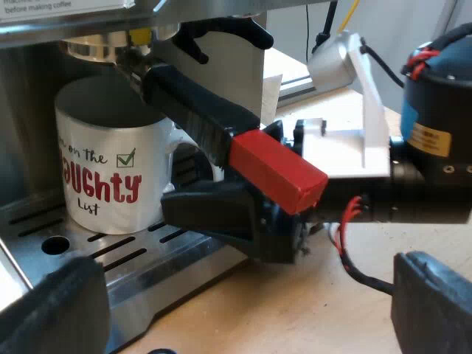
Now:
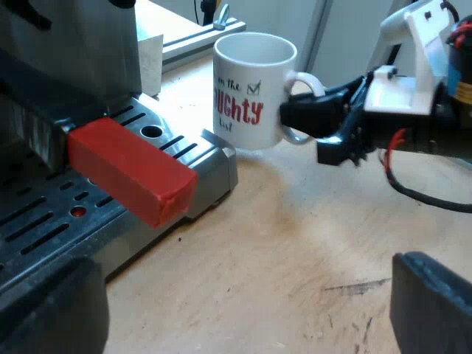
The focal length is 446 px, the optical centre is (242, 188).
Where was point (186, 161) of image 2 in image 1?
hidden
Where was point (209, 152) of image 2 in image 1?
hidden
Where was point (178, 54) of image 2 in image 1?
[290, 93]
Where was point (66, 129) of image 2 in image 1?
[232, 134]
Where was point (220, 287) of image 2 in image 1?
[317, 302]
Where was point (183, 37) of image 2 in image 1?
[297, 77]
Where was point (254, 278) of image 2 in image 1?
[350, 298]
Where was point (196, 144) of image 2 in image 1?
hidden
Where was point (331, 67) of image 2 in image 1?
hidden
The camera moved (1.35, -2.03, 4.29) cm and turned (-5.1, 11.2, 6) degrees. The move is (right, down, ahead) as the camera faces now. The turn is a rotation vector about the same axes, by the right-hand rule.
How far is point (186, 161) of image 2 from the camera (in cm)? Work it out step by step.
Same point in image 1: hidden, so can't triangulate
Estimated depth ≈ 38.4 cm
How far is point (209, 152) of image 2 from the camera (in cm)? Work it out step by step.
Same point in image 1: hidden, so can't triangulate
Estimated depth ≈ 40.0 cm
